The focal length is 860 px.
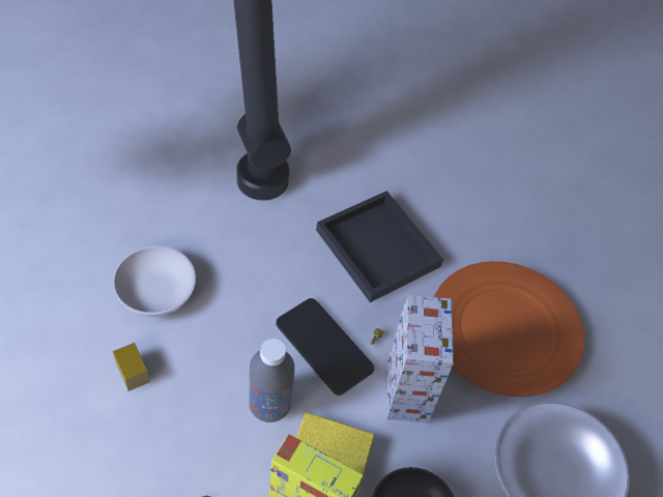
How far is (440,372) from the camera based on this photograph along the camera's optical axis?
1.037 meters

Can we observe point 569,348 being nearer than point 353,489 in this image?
No

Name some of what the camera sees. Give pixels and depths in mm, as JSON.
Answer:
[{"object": "bowl", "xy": [153, 281], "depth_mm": 1247}, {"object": "bottle", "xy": [270, 382], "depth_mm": 1051}, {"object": "box", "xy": [420, 358], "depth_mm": 1016}, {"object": "block", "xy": [131, 367], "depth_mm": 1130}]

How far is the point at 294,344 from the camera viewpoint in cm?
120.2

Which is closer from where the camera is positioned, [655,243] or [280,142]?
[280,142]

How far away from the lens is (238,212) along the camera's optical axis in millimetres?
1337

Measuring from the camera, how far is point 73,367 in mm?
1162

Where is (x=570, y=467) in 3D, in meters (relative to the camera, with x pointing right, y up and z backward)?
(0.316, -0.290, -1.133)

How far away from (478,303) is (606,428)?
25.6 cm

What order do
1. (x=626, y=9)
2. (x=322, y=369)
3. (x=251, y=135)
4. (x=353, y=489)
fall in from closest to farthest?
1. (x=353, y=489)
2. (x=322, y=369)
3. (x=251, y=135)
4. (x=626, y=9)

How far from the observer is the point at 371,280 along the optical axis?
128.1cm

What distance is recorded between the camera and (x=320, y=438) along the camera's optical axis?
43.44 inches

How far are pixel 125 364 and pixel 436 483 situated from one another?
1.418 feet

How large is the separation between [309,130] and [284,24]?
0.273 meters

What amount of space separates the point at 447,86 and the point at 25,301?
809 millimetres

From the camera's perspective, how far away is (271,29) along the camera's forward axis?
1.107 metres

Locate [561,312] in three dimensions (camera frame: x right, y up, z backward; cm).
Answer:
(34.0, -9.4, -126.5)

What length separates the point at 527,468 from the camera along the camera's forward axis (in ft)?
3.697
